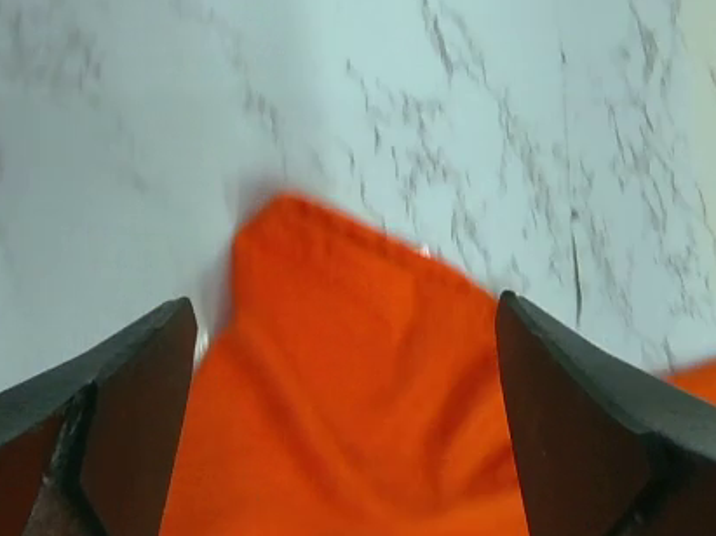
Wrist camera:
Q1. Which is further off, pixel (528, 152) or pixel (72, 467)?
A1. Pixel (528, 152)

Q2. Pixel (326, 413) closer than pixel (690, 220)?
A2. Yes

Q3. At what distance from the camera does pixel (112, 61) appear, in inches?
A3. 9.4in

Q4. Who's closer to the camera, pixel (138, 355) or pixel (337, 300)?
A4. Pixel (138, 355)

